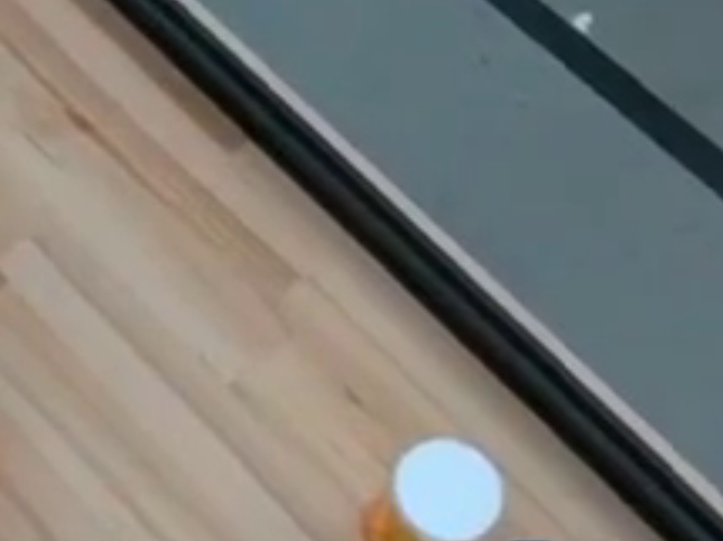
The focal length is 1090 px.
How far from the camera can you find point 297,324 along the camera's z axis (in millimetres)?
558

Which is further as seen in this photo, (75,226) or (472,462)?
(75,226)

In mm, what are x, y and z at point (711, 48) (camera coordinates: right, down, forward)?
(542, -348, 1954)

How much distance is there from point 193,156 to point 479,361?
0.184 metres

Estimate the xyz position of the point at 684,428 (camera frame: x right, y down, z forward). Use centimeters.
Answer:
(42.7, 21.9, 158.6)

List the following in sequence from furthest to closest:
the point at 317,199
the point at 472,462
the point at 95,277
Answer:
the point at 317,199
the point at 95,277
the point at 472,462

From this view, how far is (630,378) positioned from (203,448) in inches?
46.43

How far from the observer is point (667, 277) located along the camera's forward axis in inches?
67.25

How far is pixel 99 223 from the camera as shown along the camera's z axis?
55.8 cm

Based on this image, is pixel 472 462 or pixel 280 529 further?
pixel 280 529

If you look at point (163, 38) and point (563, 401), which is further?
point (163, 38)

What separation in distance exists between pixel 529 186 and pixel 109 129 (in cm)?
120.4

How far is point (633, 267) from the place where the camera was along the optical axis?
1.701 m

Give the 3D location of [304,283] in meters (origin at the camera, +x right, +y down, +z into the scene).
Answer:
(-0.031, 0.007, 0.571)

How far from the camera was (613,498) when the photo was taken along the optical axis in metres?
0.554

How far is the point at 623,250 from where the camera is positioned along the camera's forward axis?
1711 mm

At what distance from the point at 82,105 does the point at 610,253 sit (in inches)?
48.17

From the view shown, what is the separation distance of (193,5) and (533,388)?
28.1 centimetres

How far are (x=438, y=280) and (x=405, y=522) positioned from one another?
0.509 ft

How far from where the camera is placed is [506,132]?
1.773m

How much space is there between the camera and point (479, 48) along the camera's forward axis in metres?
1.847

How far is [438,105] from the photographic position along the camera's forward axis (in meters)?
1.771

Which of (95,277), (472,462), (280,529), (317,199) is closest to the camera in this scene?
(472,462)
